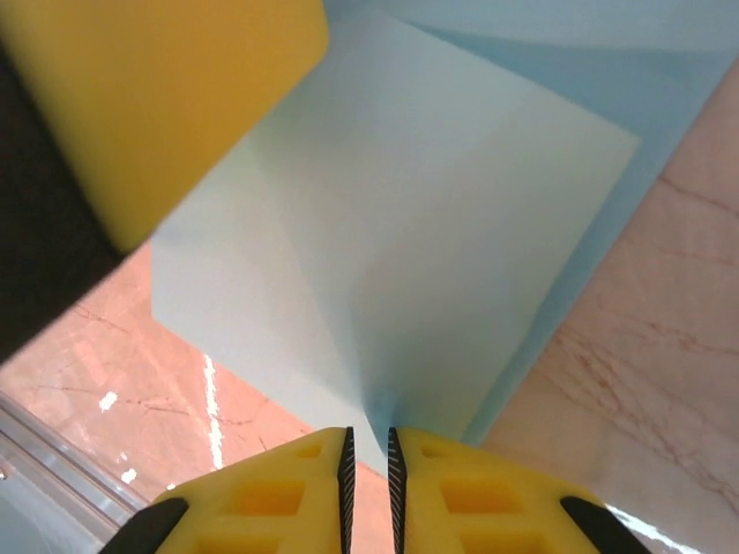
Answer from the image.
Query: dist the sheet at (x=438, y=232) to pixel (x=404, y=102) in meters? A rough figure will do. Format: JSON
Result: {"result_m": 0.02}
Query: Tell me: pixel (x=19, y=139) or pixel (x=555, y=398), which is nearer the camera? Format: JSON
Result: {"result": "pixel (x=19, y=139)"}
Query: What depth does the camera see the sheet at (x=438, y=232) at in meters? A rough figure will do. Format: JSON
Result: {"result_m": 0.08}
